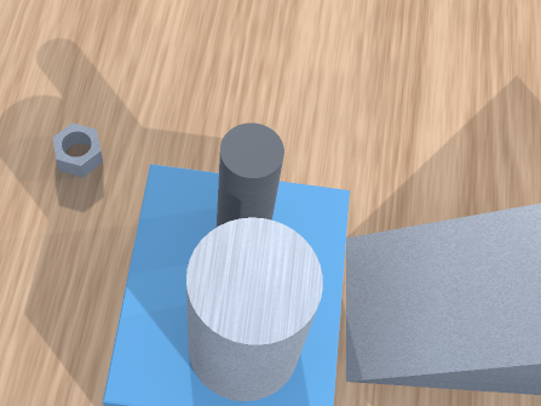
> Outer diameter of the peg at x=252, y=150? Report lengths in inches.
0.8
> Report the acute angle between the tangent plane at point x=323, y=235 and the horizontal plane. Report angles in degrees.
0
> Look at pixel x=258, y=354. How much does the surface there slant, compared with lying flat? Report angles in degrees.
90
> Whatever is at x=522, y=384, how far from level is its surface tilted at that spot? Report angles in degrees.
90
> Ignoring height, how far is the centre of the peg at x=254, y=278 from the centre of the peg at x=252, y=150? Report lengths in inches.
1.7
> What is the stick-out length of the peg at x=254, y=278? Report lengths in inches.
2.4
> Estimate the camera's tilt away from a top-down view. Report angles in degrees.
28
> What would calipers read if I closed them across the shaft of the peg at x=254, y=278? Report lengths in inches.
1.5
